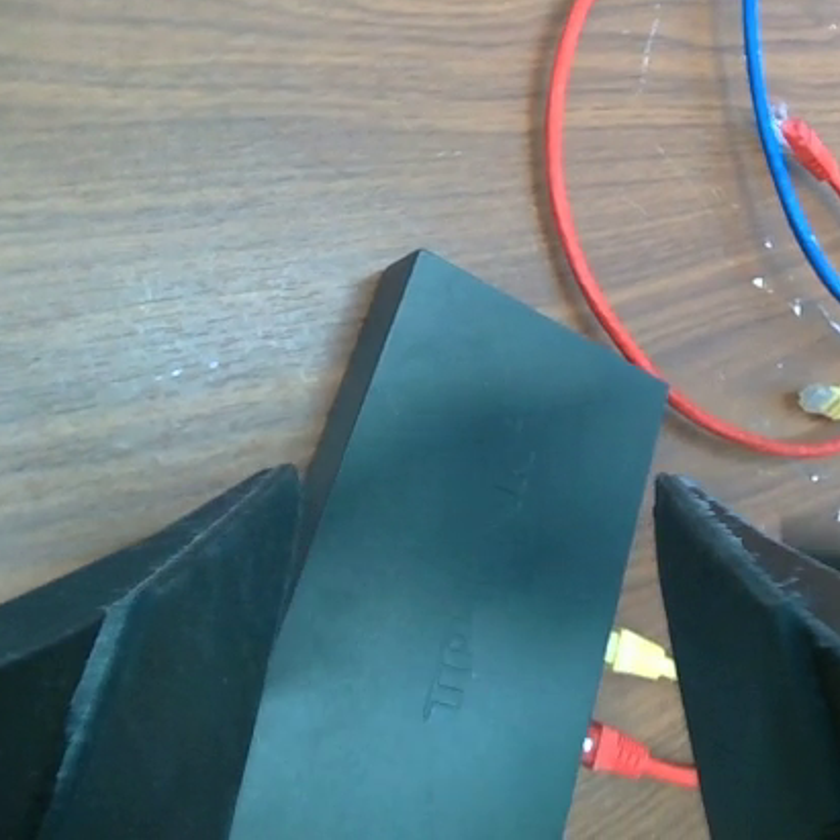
(1) Suppose the picture were reflected as in a mirror. Where would the gripper sit relative to the loose yellow plug at (832,401), left or right?
Solution: right
(2) If the red plug at (618,751)'s image x-coordinate (increasing rightward) were mistakenly reported using the loose yellow plug at (832,401)'s, would the value be too small or too large?
Solution: too large
(3) Turn the picture a quarter turn clockwise: would the red plug at (618,751) be above or below the switch at (464,552)?
Solution: below
(4) If the camera fired its flash, would the loose yellow plug at (832,401) catch less of that light than the switch at (464,552)?
Solution: yes
(5) If you pan a magnifier upward starting at the photo's bottom edge, which of the loose yellow plug at (832,401) or the red plug at (618,751) does it pass over first?
Solution: the red plug
(6) If the image is revealed gradually from the bottom up, which of the loose yellow plug at (832,401) or the switch at (464,552) appears last?
Solution: the loose yellow plug
